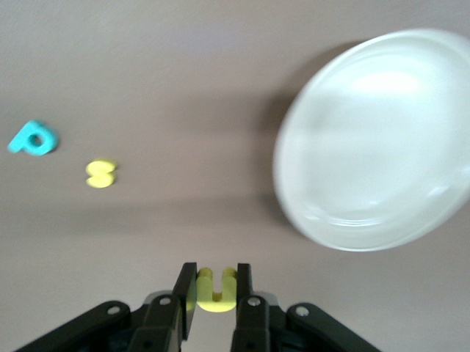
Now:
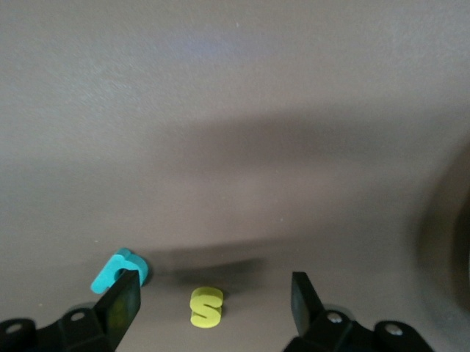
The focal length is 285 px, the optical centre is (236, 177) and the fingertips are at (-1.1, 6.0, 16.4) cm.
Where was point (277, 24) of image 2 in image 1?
out of view
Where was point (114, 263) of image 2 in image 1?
[27, 130]
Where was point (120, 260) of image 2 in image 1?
[32, 128]
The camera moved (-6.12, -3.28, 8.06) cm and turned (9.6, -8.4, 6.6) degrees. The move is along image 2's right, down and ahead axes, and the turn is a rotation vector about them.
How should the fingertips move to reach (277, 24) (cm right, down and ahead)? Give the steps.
Match in image 1: out of view, so can't triangulate
Depth ≈ 14.7 cm
Right of the camera = (x - centre x) * depth / focal length = (277 - 236) * 14.7 / 285 = 2.1 cm
Down from the camera = (y - centre y) * depth / focal length = (24 - 177) * 14.7 / 285 = -7.9 cm
Offset = (right, down, depth) - fingertips = (2.1, -7.9, 14.7) - (-1.1, 6.0, 16.4) = (3.2, -13.9, -1.7) cm
Is that point where the fingertips would close? no
